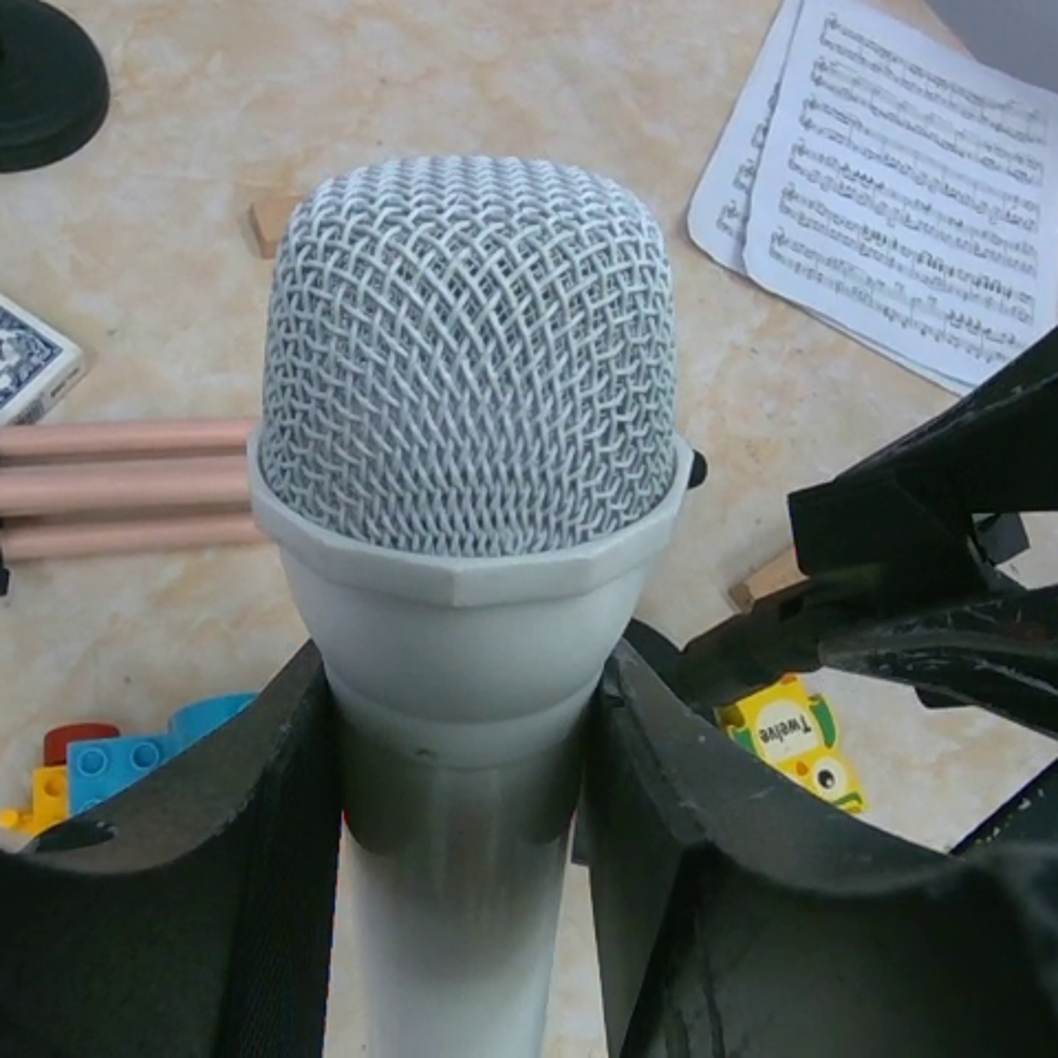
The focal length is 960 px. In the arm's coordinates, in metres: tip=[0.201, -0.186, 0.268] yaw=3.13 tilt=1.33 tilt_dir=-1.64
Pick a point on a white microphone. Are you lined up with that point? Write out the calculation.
White microphone: at (470, 457)
Going straight down, the gripper lands at: (469, 652)
Error right in the picture ~ -0.015 m
Error up in the picture ~ -0.003 m
Picture right, in the arm's axes = (cos(yaw), sin(yaw)) = (cos(3.13), sin(3.13)) = (-1.000, 0.012)
Picture up, in the arm's axes = (-sin(yaw), cos(yaw)) = (-0.012, -1.000)
Move = error right * picture right + error up * picture up = -0.015 * (-1.000, 0.012) + (-0.003) * (-0.012, -1.000) = (0.015, 0.003) m
New position = tip + move = (0.201, -0.186) + (0.015, 0.003) = (0.216, -0.183) m
Distance to move = sqrt(0.015**2 + 0.003**2) = 0.015 m
Lined up (within 0.02 m)? 0.015 < 0.02, so yes
